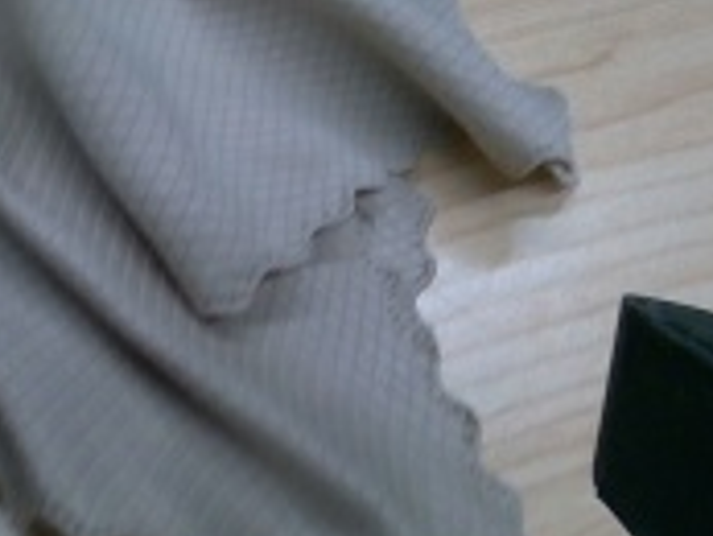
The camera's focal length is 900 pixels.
Please report the distance between the lens and pixel (30, 35).
14.8 centimetres

How much more depth does pixel (377, 129) have than pixel (261, 488)?
4.6 centimetres

Depth to pixel (125, 298), please.
14.1 centimetres

Which has the lower depth value, pixel (43, 303) or pixel (492, 80)?
pixel (43, 303)

Find the depth of pixel (30, 191).
14.3 centimetres

